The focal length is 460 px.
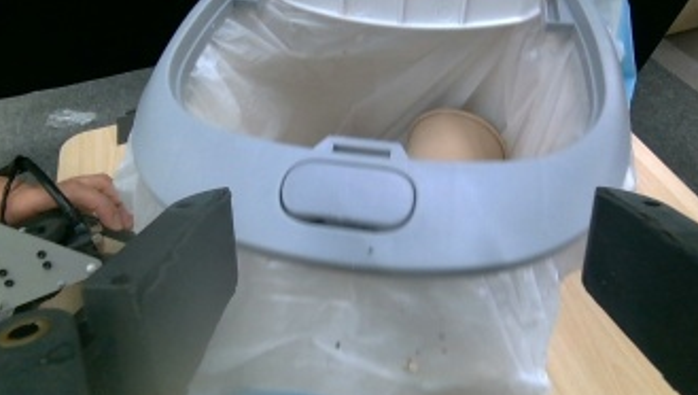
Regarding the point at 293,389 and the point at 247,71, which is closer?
the point at 293,389

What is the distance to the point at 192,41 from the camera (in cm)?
20.5

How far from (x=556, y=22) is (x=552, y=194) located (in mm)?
111

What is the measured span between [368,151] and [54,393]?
120 mm

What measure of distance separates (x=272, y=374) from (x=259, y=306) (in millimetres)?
34

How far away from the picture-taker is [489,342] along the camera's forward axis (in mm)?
139

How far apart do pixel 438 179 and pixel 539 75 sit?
5.46 inches

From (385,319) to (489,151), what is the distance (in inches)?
7.54

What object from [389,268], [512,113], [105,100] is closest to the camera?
[389,268]

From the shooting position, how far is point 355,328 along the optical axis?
155 millimetres

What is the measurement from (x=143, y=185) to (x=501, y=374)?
138 millimetres

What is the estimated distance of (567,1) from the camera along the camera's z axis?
213mm

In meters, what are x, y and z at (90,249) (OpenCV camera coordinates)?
(-0.168, 0.034, 0.307)

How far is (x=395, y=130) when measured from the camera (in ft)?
1.131

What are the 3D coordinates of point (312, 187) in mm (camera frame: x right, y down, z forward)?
(-11, -3, 141)

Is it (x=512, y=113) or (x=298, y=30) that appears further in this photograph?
(x=512, y=113)

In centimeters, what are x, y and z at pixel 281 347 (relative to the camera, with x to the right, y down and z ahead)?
(-2.4, 5.4, 17.0)

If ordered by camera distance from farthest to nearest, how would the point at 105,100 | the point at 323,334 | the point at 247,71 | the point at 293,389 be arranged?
the point at 105,100, the point at 247,71, the point at 293,389, the point at 323,334

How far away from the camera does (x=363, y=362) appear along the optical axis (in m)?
0.157

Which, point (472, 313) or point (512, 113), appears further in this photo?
point (512, 113)

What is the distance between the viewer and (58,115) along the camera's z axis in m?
1.538

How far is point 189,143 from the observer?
157mm

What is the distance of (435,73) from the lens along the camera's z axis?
29.3 cm
